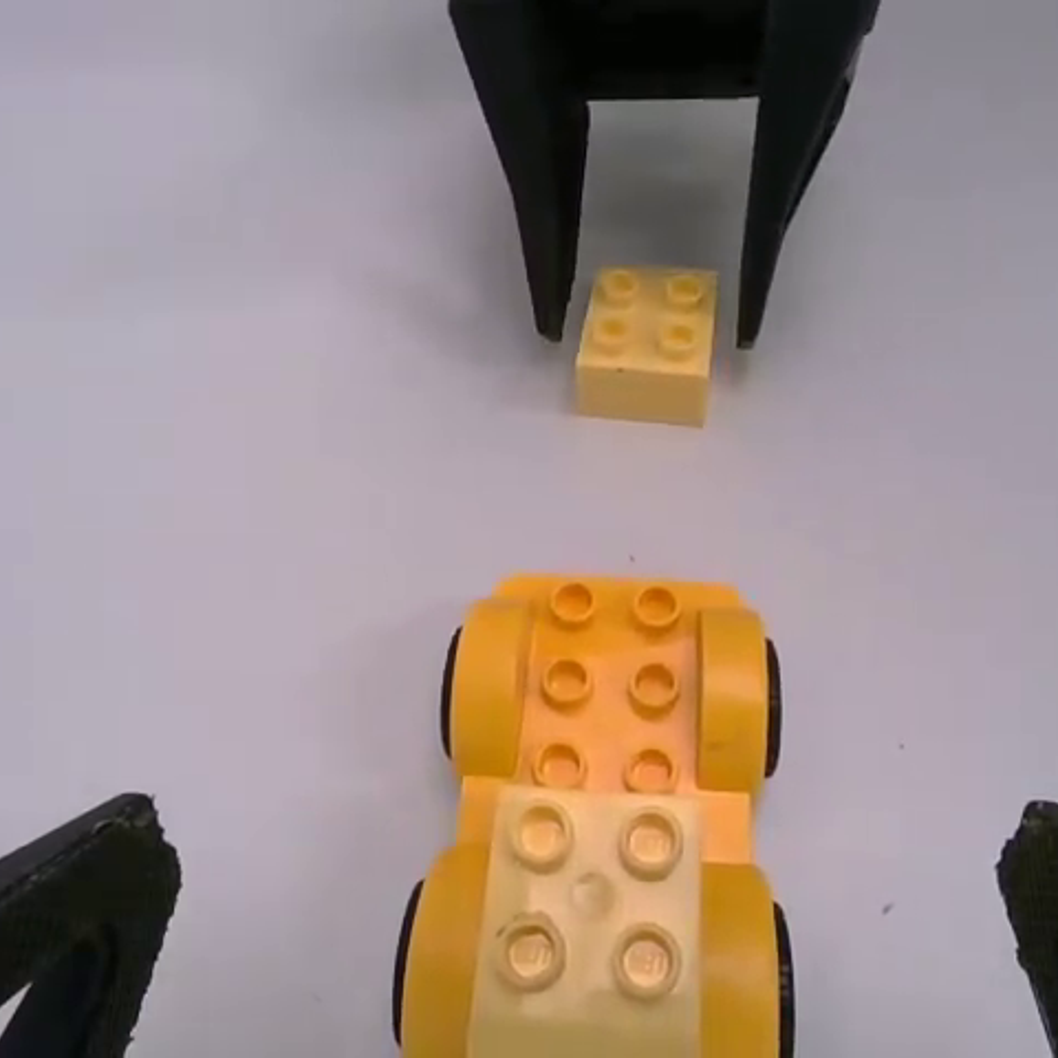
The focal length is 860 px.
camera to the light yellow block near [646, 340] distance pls 0.210 m
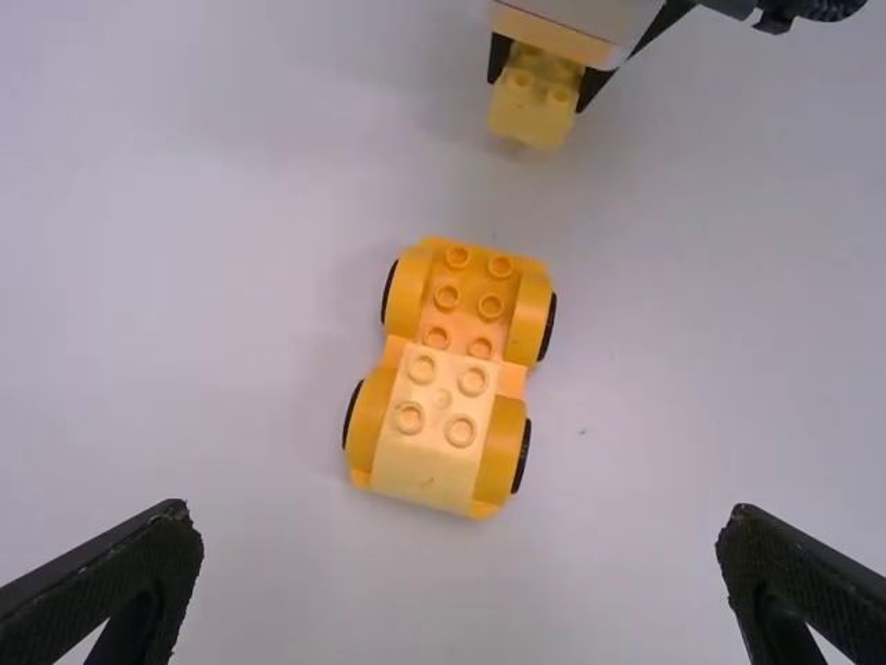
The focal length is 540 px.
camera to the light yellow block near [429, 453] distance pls 0.164 m
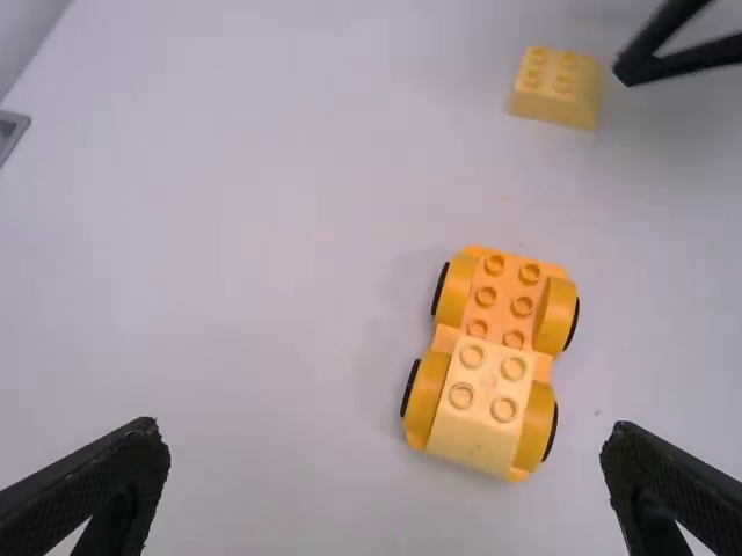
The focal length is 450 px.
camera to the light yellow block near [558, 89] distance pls 0.241 m
